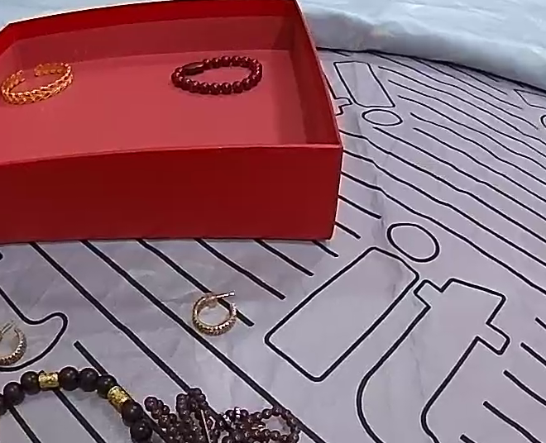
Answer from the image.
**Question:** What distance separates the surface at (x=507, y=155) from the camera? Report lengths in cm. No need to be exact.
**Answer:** 31 centimeters.

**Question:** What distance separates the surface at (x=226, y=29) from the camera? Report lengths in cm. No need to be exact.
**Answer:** 40 centimeters.

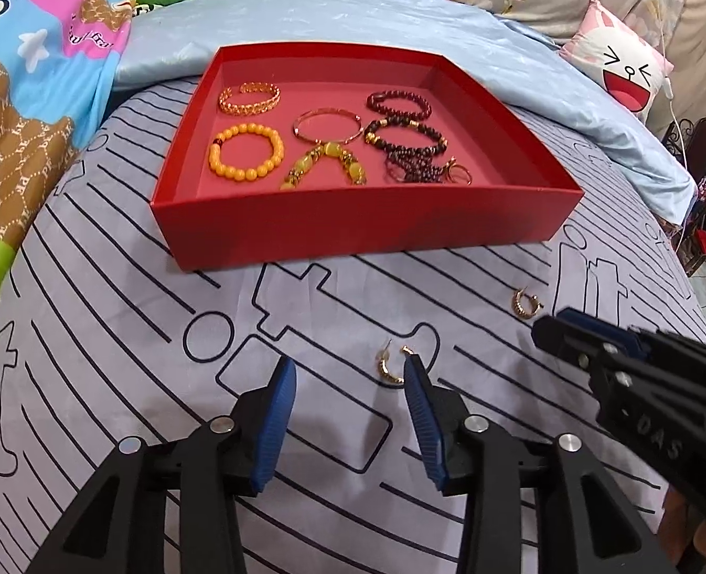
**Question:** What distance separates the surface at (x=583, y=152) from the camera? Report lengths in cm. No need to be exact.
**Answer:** 32 centimeters.

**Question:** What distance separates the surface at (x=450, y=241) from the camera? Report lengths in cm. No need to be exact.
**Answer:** 18 centimeters.

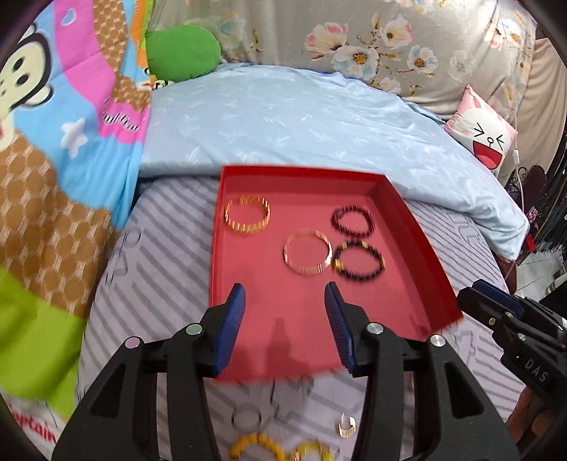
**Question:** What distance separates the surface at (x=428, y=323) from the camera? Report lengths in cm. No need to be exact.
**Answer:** 20 centimeters.

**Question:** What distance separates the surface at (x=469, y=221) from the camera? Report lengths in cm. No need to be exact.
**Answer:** 36 centimeters.

